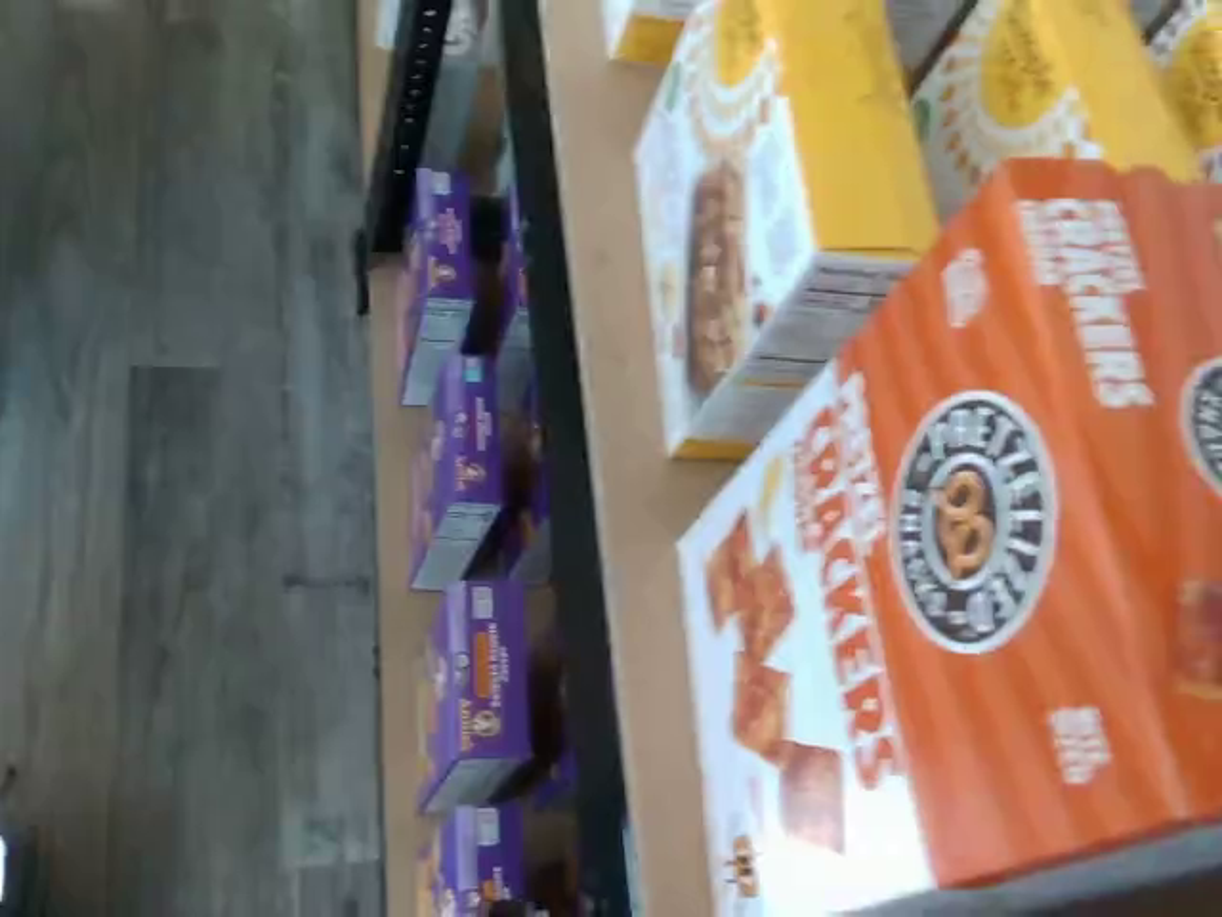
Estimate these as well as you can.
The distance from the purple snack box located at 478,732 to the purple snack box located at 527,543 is 0.23m.
